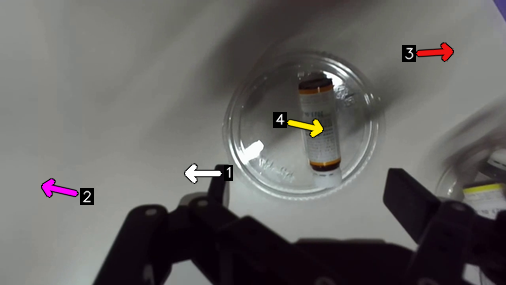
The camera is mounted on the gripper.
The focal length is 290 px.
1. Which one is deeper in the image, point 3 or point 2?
Point 2
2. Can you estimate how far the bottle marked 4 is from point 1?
118 millimeters
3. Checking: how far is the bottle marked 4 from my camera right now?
208 millimeters
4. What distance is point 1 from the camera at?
250 millimeters
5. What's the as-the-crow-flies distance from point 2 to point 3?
350 millimeters
